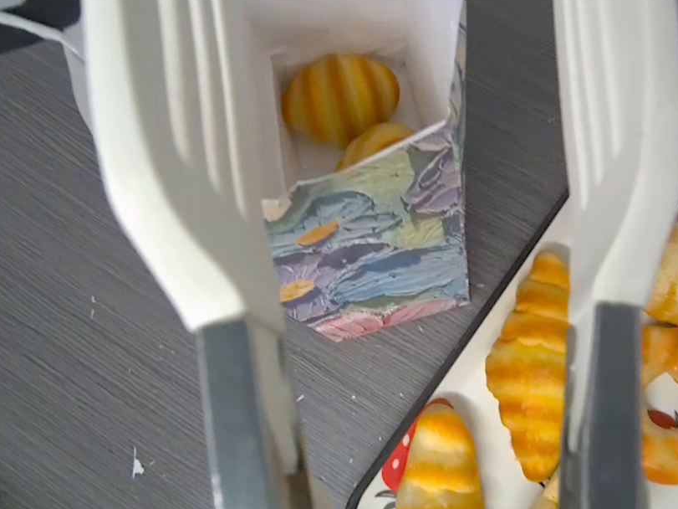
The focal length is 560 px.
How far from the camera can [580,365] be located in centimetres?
6.4

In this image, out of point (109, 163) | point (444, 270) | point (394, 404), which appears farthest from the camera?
point (394, 404)

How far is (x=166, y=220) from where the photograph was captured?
6.9cm

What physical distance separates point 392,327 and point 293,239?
222 mm

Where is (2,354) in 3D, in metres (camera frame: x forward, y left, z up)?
(0.514, 0.260, -0.076)

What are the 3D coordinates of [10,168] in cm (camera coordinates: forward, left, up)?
(56.0, 27.4, 6.9)

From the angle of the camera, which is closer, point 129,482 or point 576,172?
point 576,172

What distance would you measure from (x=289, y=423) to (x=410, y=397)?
1.221ft

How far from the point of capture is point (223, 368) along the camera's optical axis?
2.63 inches

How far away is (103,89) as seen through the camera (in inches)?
2.86

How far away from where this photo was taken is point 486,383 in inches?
15.41

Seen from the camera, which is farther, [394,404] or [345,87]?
[345,87]

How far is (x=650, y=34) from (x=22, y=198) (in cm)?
56.8

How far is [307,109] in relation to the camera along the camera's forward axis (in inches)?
18.21

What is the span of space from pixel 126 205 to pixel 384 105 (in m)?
0.41

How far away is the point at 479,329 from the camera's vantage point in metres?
0.41

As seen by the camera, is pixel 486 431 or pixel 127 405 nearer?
pixel 486 431

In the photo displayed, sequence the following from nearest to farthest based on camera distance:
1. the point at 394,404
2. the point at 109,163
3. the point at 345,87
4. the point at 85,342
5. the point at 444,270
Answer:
the point at 109,163 < the point at 444,270 < the point at 394,404 < the point at 345,87 < the point at 85,342

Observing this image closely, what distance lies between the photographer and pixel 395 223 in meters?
0.26

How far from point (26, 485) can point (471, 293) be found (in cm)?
36.5

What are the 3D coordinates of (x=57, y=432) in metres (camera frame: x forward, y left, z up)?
(0.485, 0.209, -0.130)

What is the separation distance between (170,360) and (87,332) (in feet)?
0.24

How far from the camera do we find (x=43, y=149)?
55.9 centimetres
